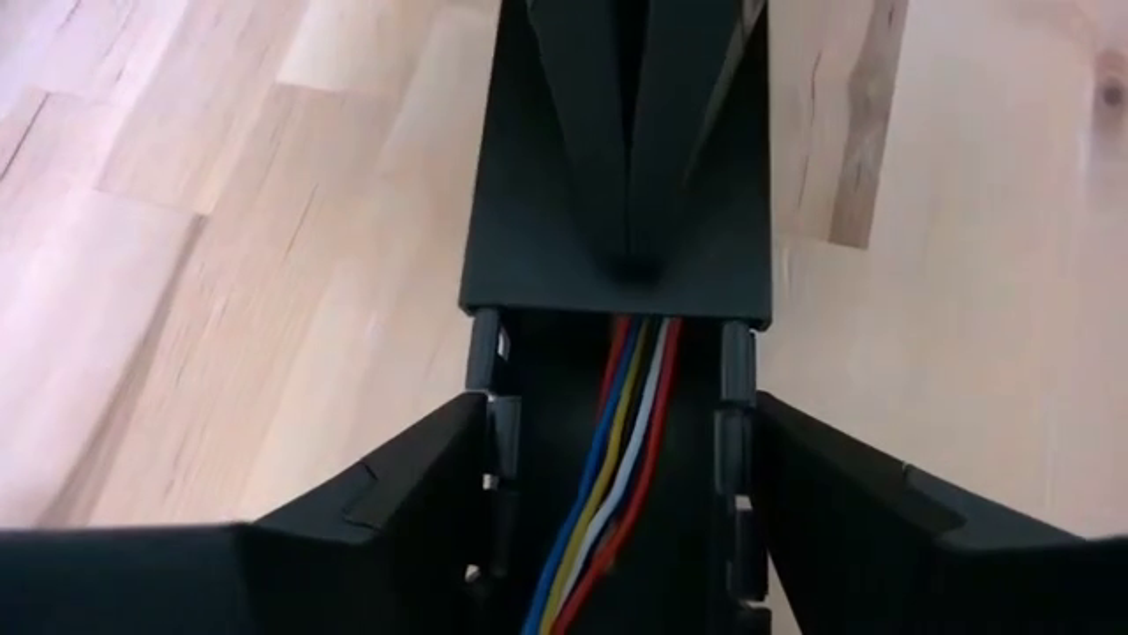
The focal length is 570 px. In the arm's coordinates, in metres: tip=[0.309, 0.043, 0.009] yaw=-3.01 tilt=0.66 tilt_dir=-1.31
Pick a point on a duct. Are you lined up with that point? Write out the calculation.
Duct: pixel (543, 256)
Spot straight below the gripper: (621, 422)
Error right in the picture ≈ -0.012 m
Error up in the picture ≈ 0.026 m
Picture right, in the arm's axes = (cos(yaw), sin(yaw)) = (cos(-3.01), sin(-3.01)) = (-0.991, -0.131)
Picture up, in the arm's axes = (-sin(yaw), cos(yaw)) = (0.131, -0.991)
Move = error right × picture right + error up × picture up = -0.012 × (-0.991, -0.131) + 0.026 × (0.131, -0.991) = (0.015, -0.024) m
Target = tip + move = (0.309, 0.043) + (0.015, -0.024) = (0.324, 0.019) m
Distance to move = √(0.015² + (-0.024)²) = 0.028 m
Lined up (within 0.02 m)? 0.028 ≥ 0.02, so no
